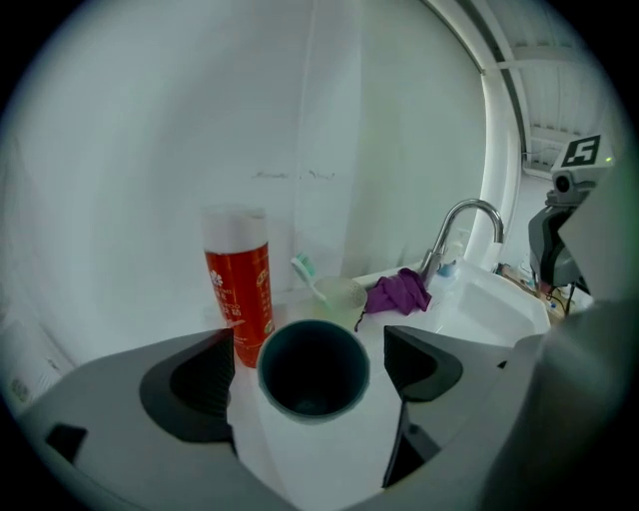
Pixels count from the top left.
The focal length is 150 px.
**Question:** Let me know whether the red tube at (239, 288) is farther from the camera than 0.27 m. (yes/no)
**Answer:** no

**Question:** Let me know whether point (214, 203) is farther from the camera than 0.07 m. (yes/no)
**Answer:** yes

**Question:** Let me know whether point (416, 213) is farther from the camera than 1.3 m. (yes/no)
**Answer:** no

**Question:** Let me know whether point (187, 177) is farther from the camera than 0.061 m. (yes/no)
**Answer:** yes

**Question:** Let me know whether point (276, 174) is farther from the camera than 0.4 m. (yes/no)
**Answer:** no

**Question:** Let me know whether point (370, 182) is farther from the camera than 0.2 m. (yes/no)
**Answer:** yes

